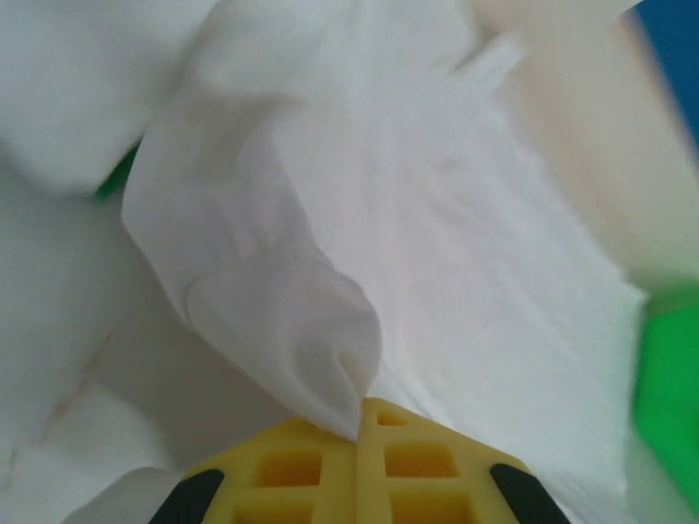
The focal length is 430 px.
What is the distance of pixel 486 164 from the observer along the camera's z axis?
451 millimetres

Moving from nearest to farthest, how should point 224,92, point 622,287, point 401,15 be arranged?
point 224,92, point 401,15, point 622,287

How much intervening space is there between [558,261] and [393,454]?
0.505m

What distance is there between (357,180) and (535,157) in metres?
0.294

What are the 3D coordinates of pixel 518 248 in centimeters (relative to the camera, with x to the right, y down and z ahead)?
(18.1, -1.4, 46.2)

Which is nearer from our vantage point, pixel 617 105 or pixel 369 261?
pixel 369 261

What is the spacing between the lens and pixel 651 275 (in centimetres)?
64.4

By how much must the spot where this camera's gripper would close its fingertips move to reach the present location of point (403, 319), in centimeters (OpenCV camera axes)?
(4.1, 1.1, 24.8)

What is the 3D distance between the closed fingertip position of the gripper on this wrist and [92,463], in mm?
177

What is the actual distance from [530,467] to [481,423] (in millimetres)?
88

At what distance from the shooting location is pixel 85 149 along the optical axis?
175 millimetres

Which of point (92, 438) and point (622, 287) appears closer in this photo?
point (92, 438)

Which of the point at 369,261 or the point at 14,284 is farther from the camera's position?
the point at 369,261

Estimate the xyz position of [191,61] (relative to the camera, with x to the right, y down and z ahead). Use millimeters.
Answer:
(-87, -110, 234)

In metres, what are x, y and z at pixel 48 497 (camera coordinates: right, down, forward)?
(-0.136, 0.106, 0.192)

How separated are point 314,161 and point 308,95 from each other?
0.167 feet

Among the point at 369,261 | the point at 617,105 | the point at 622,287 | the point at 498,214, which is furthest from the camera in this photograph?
the point at 622,287

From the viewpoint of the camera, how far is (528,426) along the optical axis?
0.422m

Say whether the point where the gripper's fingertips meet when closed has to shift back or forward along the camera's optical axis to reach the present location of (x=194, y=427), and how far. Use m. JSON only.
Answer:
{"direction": "forward", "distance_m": 0.140}

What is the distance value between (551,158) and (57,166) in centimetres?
53.8

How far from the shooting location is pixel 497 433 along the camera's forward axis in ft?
1.281

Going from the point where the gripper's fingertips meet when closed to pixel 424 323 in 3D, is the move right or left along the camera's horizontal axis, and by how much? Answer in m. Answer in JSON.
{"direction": "right", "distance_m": 0.060}

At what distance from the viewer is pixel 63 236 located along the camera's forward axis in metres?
0.211

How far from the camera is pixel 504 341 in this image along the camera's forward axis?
1.375 ft

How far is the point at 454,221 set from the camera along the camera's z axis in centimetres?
40.3

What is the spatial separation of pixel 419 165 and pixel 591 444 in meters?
0.383

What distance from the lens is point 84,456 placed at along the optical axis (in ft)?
0.662
